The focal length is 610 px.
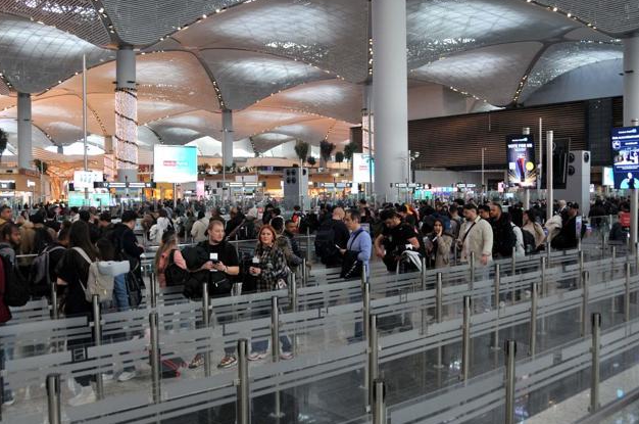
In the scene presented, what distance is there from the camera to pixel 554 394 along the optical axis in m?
4.68

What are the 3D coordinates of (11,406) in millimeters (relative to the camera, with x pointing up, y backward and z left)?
(-1538, -4765, 2440)

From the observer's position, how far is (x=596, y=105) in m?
44.2

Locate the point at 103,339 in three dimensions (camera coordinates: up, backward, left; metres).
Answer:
(-1.12, -5.29, 1.90)

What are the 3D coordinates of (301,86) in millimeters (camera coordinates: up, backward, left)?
(10570, -50984, 1512)

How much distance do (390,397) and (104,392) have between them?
2420 mm

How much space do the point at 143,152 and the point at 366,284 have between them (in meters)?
73.0

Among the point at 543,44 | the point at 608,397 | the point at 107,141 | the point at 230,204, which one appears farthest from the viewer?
the point at 107,141

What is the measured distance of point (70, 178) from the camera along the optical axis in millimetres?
71737

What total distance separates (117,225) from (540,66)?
42325mm

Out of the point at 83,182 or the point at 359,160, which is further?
the point at 359,160

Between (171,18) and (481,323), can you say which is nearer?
(481,323)

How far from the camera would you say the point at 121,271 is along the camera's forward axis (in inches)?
216

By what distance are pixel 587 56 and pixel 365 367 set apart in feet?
146

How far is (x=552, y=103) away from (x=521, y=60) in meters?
6.23

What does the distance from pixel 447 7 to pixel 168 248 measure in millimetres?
28543

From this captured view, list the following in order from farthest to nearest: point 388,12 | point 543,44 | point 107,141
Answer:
point 107,141
point 543,44
point 388,12

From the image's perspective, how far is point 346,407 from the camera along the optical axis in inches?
182

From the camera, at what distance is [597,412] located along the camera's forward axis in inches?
99.7

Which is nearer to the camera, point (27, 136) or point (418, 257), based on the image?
point (418, 257)

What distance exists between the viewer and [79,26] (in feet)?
90.8

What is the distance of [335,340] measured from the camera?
6608 millimetres

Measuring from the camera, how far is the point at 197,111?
66.0 meters
